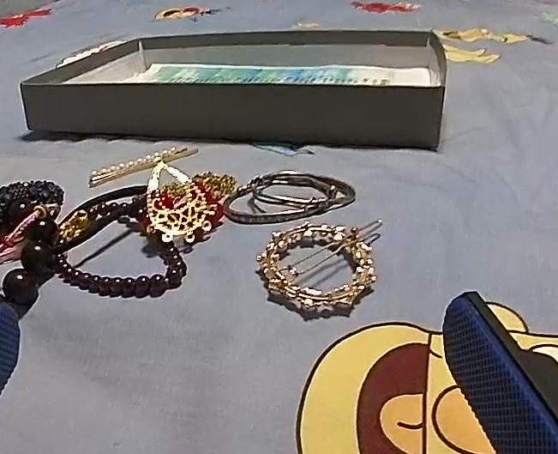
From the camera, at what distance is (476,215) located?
21.9cm

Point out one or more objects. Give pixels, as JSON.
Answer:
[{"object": "purple bead string", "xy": [123, 277]}, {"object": "gold ring-shaped hair clip", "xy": [320, 269]}]

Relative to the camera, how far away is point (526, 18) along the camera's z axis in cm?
72.0

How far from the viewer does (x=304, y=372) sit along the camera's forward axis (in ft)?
0.506

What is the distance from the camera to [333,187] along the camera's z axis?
0.789ft

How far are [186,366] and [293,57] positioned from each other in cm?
36.8

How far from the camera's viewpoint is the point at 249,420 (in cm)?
14.2

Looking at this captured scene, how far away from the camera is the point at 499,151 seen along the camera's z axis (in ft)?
0.917

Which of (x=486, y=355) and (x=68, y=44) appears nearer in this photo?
(x=486, y=355)

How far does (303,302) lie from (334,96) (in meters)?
0.149

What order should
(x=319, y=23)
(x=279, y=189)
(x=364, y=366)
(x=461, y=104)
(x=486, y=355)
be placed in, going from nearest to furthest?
1. (x=486, y=355)
2. (x=364, y=366)
3. (x=279, y=189)
4. (x=461, y=104)
5. (x=319, y=23)

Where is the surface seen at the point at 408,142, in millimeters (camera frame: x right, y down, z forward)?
(74, -46, 290)

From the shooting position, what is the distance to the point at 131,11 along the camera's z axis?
0.852 metres

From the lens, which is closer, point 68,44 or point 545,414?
point 545,414

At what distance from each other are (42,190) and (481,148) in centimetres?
24.1

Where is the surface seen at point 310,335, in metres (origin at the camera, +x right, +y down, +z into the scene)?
(0.010, 0.035, 0.166)

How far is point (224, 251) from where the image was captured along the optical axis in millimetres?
199

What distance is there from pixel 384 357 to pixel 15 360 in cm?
10.6
